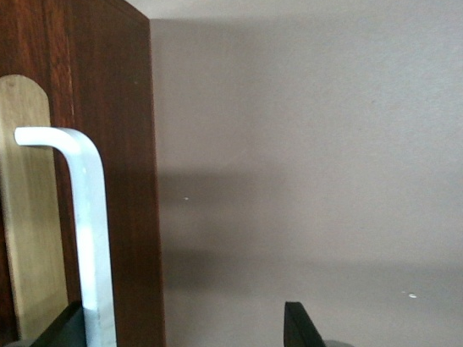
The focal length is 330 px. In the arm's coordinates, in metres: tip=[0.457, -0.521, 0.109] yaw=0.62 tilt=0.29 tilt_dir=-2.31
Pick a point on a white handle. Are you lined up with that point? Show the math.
White handle: pixel (80, 152)
Spot straight below the gripper: (235, 248)
Gap right in the picture ≈ -0.029 m
Gap up in the picture ≈ 0.083 m
Picture right, in the arm's axes = (cos(yaw), sin(yaw)) = (cos(0.62), sin(0.62)) = (0.814, 0.581)
Picture up, in the arm's axes = (-sin(yaw), cos(yaw)) = (-0.581, 0.814)
Move = gap right * picture right + gap up * picture up = -0.029 * (0.814, 0.581) + 0.083 * (-0.581, 0.814) = (-0.072, 0.051) m
New position = tip + move = (0.457, -0.521) + (-0.072, 0.051) = (0.385, -0.470) m
Length of the move = sqrt((-0.072)^2 + 0.051^2) = 0.088 m
Lined up (within 0.02 m)? 0.088 >= 0.02, so no
